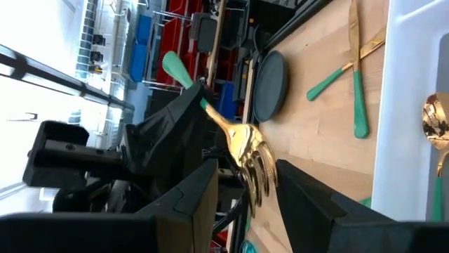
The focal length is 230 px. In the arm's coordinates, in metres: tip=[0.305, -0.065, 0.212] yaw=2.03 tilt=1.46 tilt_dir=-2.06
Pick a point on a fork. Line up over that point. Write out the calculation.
Fork: at (247, 158)
Spot straight below the gripper: (258, 167)
Error right in the image ≈ 0.000 m
Error up in the image ≈ 0.004 m
Image right, in the arm's axes = (cos(yaw), sin(yaw)) = (cos(2.03), sin(2.03)) = (-0.443, 0.896)
Image up, in the arm's axes = (-sin(yaw), cos(yaw)) = (-0.896, -0.443)
Move = error right × image right + error up × image up = 0.000 × (-0.443, 0.896) + 0.004 × (-0.896, -0.443) = (-0.004, -0.002) m
Goal = tip + move = (0.305, -0.065) + (-0.004, -0.002) = (0.301, -0.067) m
Length of the move = √((-0.004)² + (-0.002)²) = 0.004 m
Lined up before the move (within 0.02 m)? 0.004 < 0.02, so yes
